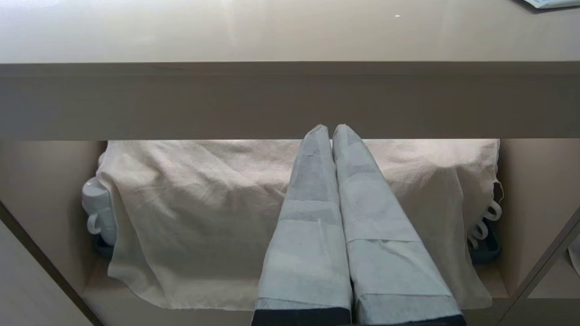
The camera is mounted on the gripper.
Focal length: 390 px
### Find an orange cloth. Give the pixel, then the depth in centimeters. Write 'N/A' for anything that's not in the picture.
N/A

### Find the distance between the spot at pixel column 202, row 259 and the spot at pixel column 89, row 232. Answer in a sentence.
That's roughly 22.4 cm.

